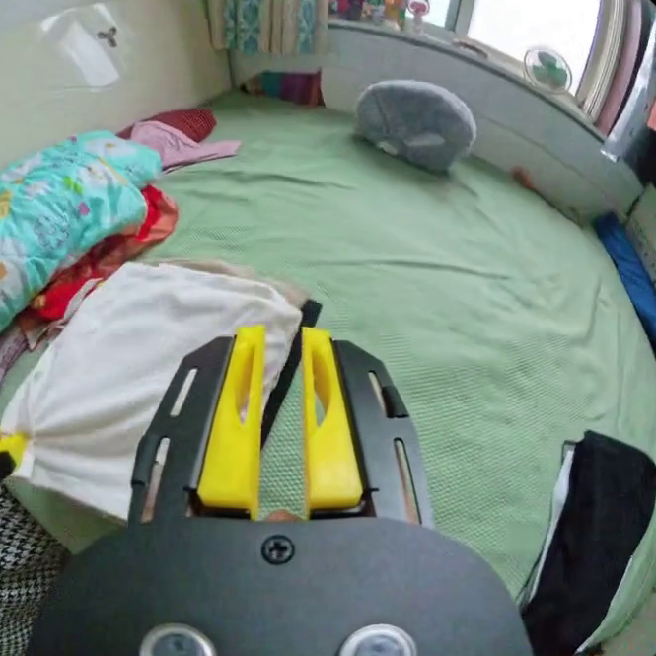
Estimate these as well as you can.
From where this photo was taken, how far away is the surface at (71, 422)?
I'd estimate 22.8 centimetres.
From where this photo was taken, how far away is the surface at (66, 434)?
I'd estimate 22.3 centimetres.
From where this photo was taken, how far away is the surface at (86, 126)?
I'd estimate 53.0 centimetres.
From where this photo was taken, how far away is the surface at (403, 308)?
I'd estimate 53.1 centimetres.
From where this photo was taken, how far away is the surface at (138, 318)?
I'd estimate 30.6 centimetres.
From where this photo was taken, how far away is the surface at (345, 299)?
I'd estimate 51.8 centimetres.
